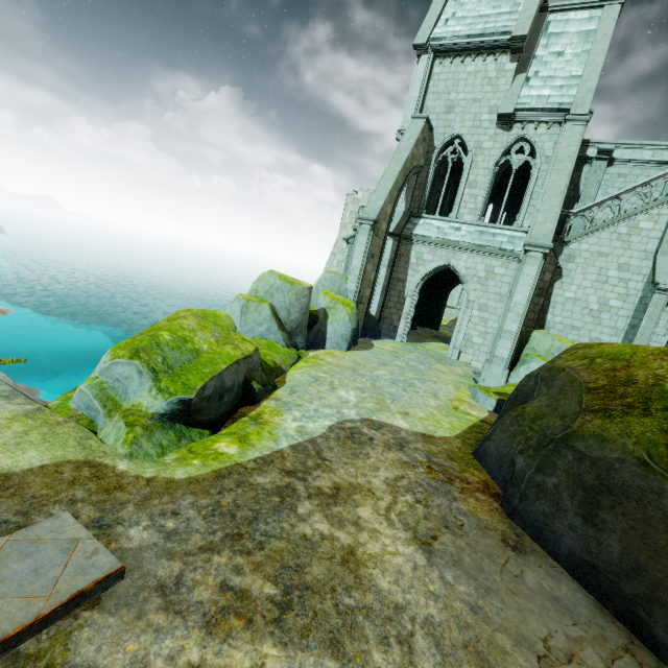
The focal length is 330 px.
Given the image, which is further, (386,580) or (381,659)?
(386,580)

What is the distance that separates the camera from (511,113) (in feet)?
52.6

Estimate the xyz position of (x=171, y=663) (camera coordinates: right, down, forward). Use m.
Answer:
(-1.26, 2.56, 2.60)

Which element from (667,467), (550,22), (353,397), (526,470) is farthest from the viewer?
(550,22)

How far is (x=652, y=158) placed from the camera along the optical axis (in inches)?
651

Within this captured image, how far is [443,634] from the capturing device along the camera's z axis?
11.0 ft

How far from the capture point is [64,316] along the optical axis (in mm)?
63500

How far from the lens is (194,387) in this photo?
600 centimetres

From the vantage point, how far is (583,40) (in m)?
16.3

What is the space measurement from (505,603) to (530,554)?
3.90 ft

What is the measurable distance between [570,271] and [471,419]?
11850 millimetres

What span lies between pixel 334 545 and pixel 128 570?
2.21 meters

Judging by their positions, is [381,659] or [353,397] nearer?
[381,659]

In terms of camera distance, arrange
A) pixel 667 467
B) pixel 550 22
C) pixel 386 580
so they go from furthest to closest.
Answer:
pixel 550 22 → pixel 667 467 → pixel 386 580

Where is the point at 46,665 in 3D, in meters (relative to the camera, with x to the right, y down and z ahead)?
(-2.04, 2.35, 2.37)

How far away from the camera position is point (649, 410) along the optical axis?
5344 millimetres

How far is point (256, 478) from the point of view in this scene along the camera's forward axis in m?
5.02

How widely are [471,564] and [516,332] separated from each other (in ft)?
34.4

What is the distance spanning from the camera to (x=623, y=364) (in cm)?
656

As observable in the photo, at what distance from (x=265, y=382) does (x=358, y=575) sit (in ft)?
17.1

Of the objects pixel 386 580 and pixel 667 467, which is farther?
pixel 667 467

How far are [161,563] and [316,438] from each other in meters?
3.48

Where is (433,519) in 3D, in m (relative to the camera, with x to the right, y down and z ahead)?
(1.50, 2.78, 5.02)
